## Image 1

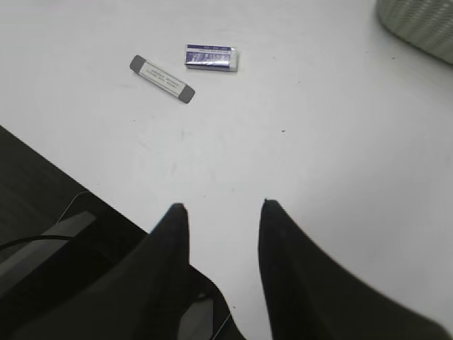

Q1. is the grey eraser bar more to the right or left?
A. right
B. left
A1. B

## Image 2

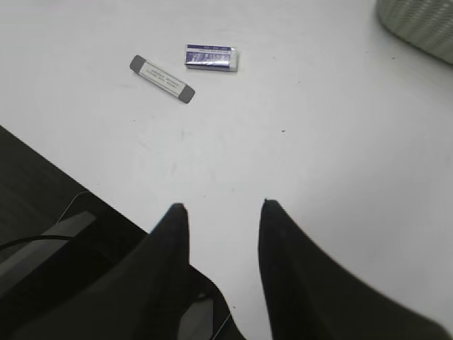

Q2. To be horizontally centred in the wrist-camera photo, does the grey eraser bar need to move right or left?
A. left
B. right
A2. B

